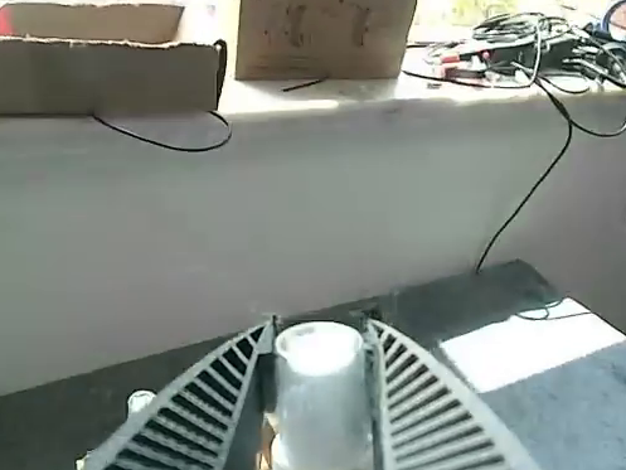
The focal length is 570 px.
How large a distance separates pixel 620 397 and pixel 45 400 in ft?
1.88

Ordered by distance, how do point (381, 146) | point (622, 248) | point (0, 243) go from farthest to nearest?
point (622, 248) > point (381, 146) > point (0, 243)

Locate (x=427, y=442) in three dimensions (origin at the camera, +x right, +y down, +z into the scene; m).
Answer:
(0.019, 0.034, 0.093)

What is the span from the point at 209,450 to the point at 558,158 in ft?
2.46

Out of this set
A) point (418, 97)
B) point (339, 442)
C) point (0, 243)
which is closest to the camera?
point (339, 442)

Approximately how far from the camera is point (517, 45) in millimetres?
621

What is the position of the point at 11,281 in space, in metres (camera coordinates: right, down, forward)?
(-0.245, 0.038, 0.462)

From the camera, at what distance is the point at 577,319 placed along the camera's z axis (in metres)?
0.71

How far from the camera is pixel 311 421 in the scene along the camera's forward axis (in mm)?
123

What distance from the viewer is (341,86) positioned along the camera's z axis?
538 mm

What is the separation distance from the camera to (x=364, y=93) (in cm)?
52.9

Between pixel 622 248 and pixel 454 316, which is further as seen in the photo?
pixel 622 248

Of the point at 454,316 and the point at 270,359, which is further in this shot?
the point at 454,316

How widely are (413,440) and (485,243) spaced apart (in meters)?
0.71

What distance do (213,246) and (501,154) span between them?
374mm

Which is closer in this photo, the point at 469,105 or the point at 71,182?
the point at 71,182

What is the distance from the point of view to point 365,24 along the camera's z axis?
0.53 m

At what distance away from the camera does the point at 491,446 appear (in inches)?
3.55

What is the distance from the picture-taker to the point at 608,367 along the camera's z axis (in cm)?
64.0

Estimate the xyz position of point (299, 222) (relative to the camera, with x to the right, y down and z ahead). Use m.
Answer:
(-0.014, -0.013, 0.586)

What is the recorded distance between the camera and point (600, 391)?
0.60 m

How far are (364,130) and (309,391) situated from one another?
18.46 inches

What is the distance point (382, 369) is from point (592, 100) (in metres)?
0.67
